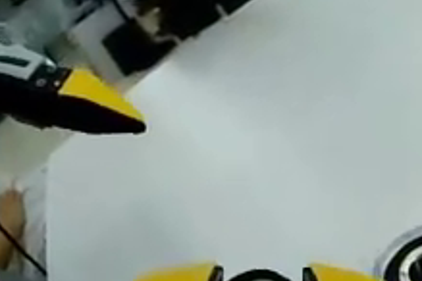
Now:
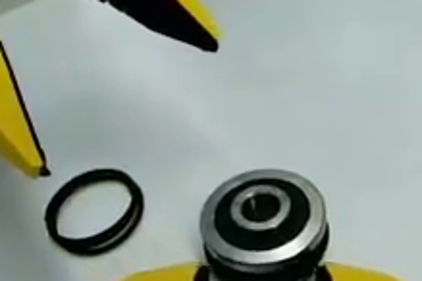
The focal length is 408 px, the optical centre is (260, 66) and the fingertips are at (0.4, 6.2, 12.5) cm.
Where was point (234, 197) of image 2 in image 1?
[399, 263]
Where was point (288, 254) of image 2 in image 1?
out of view
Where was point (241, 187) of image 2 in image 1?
[405, 251]
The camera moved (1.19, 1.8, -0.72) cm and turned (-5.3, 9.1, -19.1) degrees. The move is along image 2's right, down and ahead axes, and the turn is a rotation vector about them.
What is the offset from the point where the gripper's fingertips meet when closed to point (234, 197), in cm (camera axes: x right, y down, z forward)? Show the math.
Same point in image 1: (399, 263)
Lens distortion: too large to triangulate
Depth ≈ 13.2 cm
Right of the camera ≈ -0.9 cm
Down from the camera ≈ 4.4 cm
Offset = (right, down, depth) - fingertips = (-0.9, 4.4, 13.2) - (0.4, 6.2, 12.5) = (-1.3, -1.8, 0.7) cm
Between the fingers? maybe
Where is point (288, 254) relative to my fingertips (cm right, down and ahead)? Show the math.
Same point in image 1: out of view, so can't triangulate
Depth ≈ 11.0 cm
Right of the camera ≈ 0.8 cm
Down from the camera ≈ 5.5 cm
Offset = (right, down, depth) - fingertips = (0.8, 5.5, 11.0) - (0.4, 6.2, 12.5) = (0.4, -0.7, -1.5) cm
Between the fingers? yes
